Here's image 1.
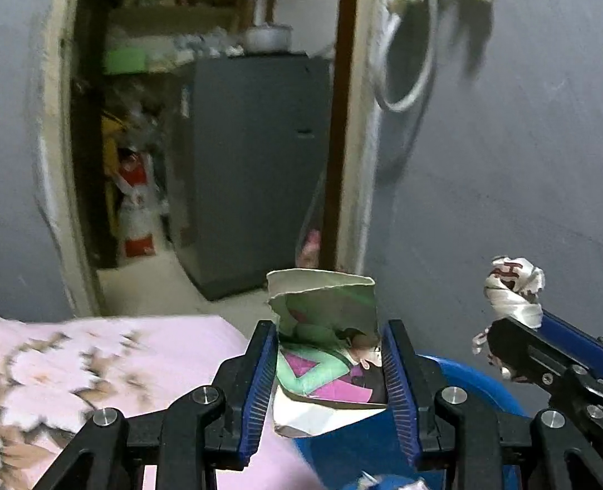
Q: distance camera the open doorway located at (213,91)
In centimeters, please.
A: 93.6 cm
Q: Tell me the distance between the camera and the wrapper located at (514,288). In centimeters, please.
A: 13.1 cm
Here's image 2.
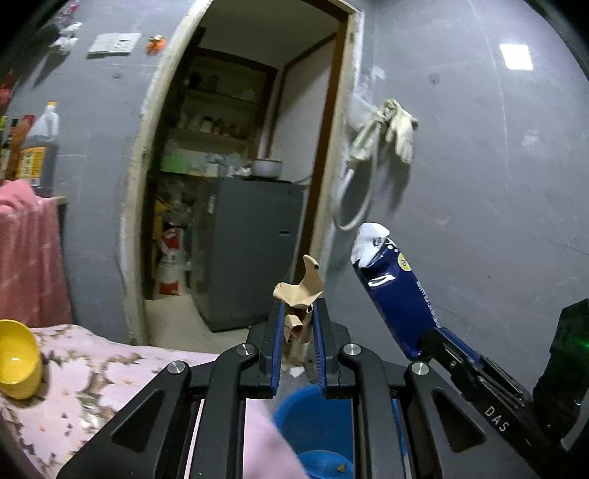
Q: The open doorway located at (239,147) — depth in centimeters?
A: 187.4 cm
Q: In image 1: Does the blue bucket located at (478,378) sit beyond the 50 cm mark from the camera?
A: nope
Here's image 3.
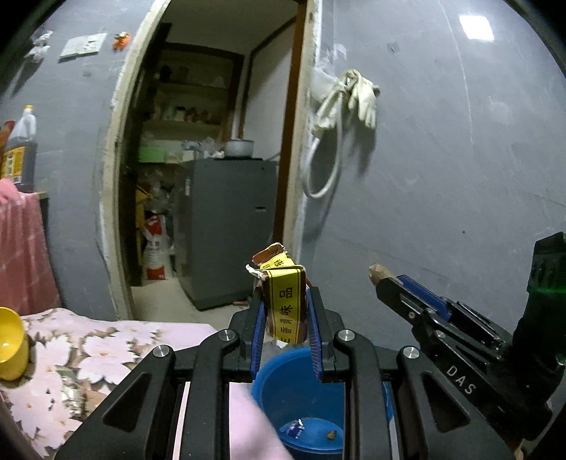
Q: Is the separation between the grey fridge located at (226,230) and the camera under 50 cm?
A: nope
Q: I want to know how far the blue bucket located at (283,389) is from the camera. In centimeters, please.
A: 42.7 cm
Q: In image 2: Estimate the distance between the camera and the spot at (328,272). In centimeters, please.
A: 96.4 cm
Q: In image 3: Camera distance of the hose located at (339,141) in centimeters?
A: 74.1 cm
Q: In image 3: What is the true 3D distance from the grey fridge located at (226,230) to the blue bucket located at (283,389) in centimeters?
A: 87.0 cm
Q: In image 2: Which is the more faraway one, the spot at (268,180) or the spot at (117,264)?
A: the spot at (268,180)
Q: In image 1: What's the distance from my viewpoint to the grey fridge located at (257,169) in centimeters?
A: 112.0 cm
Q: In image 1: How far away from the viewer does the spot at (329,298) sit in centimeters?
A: 10.7 cm
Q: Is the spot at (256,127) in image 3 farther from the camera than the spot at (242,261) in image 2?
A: yep
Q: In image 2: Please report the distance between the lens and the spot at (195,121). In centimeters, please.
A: 156.8 cm
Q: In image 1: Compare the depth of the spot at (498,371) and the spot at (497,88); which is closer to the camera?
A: the spot at (497,88)
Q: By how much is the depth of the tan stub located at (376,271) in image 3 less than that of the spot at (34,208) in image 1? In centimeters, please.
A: 36.4 cm
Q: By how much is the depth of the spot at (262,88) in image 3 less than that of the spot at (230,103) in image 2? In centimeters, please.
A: 26.8 cm
